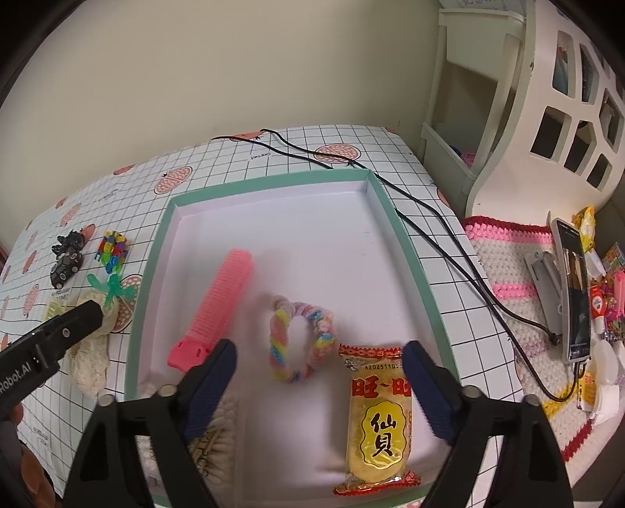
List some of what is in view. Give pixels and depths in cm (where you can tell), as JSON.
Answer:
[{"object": "pastel braided hair tie", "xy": [301, 340]}, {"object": "phone", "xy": [574, 289]}, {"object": "pink hair roller", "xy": [218, 308], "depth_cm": 16.3}, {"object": "yellow snack packet", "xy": [381, 417], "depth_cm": 11.8}, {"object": "crochet mat", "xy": [507, 265], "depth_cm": 21.9}]

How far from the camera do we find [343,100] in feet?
1.25

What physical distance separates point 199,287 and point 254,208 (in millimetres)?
107

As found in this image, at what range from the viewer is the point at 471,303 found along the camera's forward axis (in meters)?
0.19

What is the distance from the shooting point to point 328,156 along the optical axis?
32.0cm

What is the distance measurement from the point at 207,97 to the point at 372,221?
1.339 feet

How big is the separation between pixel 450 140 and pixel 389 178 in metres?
0.30

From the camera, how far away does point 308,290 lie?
19.7cm

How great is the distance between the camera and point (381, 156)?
0.32 m

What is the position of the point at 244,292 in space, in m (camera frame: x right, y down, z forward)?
(-0.060, 0.015, 0.197)

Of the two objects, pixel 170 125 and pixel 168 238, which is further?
pixel 170 125

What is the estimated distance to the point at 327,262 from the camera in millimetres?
212

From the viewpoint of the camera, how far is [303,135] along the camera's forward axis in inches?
14.23

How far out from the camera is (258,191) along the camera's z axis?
250 millimetres

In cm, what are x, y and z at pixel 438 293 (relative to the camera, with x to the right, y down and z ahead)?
(11.0, 1.6, 19.6)

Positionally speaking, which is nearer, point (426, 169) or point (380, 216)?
point (380, 216)

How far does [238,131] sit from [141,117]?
233mm
